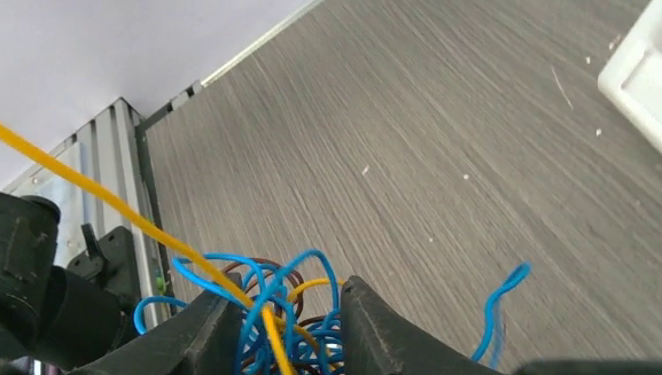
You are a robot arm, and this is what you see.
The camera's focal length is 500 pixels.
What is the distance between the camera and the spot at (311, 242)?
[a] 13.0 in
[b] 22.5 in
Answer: [a] 13.0 in
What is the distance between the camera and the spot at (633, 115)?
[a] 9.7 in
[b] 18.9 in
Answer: [a] 9.7 in
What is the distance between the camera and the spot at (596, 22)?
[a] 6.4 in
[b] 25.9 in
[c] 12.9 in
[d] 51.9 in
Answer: [c] 12.9 in
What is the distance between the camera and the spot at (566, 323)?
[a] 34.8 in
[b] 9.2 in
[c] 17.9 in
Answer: [b] 9.2 in
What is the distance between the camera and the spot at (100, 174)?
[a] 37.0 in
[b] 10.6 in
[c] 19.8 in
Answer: [c] 19.8 in
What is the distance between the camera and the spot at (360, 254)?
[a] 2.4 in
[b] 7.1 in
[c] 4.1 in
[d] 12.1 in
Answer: [d] 12.1 in
